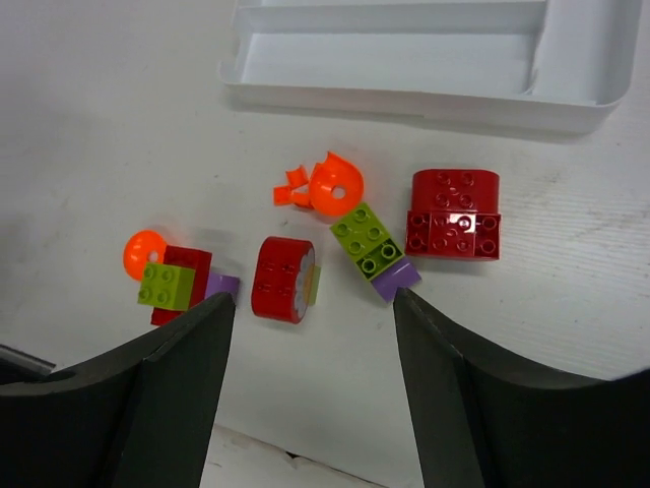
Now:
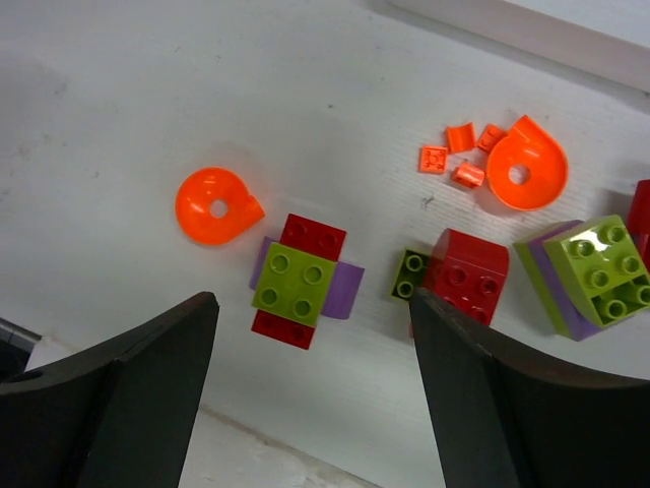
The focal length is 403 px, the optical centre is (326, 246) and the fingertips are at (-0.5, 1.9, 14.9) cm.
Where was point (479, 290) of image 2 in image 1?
[283, 271]
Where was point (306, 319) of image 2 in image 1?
[164, 304]
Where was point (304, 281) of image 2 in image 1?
[162, 280]
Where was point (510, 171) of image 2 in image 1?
[334, 191]
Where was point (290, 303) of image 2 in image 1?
[155, 295]
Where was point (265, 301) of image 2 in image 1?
[141, 297]
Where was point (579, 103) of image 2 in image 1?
[378, 134]
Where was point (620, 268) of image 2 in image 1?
[368, 237]
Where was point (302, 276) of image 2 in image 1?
[160, 278]
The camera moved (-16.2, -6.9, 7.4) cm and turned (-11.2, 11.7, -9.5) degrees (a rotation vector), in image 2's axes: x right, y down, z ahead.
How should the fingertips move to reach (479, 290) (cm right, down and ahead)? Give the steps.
In image 1: (283, 271)
Lens distortion: small
Without the rotation = (283, 271) rotated by (11.2, -11.7, 9.5) degrees = (199, 176)
Shift in x = 199 - 479 = -280 px
Pixels from centre = 199 - 326 = -127 px
Depth = (focal length · move right - pixels from centre · move ahead) / shift = (403 · (-16.2) - (-127) · 7.4) / (-280) = (-6528.6 - (-939.8)) / (-280) = -5588.8 / (-280) = 20.0 cm
Right of the camera = (x - centre x) · depth / focal length = (479 - 326) · 20.0 / 403 = 7.6 cm
Down from the camera = (y - centre y) · depth / focal length = (290 - 246) · 20.0 / 403 = 2.2 cm
From the fingertips = (right, down, depth) - fingertips = (7.6, 2.2, 20.0) - (-0.5, 1.9, 14.9) = (8.1, 0.3, 5.1) cm
Would the fingertips close on that exact spot? no
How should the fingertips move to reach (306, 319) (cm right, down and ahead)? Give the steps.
In image 1: (164, 304)
Lens distortion: small
Without the rotation = (164, 304) rotated by (11.2, -11.7, 9.5) degrees = (57, 189)
Shift in x = 57 - 306 = -249 px
Pixels from centre = 57 - 326 = -269 px
Depth = (focal length · move right - pixels from centre · move ahead) / shift = (403 · (-16.2) - (-269) · 7.4) / (-249) = (-6528.6 - (-1990.6)) / (-249) = -4538 / (-249) = 18.2 cm
Right of the camera = (x - centre x) · depth / focal length = (306 - 326) · 18.2 / 403 = -0.9 cm
Down from the camera = (y - centre y) · depth / focal length = (319 - 246) · 18.2 / 403 = 3.3 cm
From the fingertips = (right, down, depth) - fingertips = (-0.9, 3.3, 18.2) - (-0.5, 1.9, 14.9) = (-0.4, 1.4, 3.3) cm
Would the fingertips close on that exact spot? no
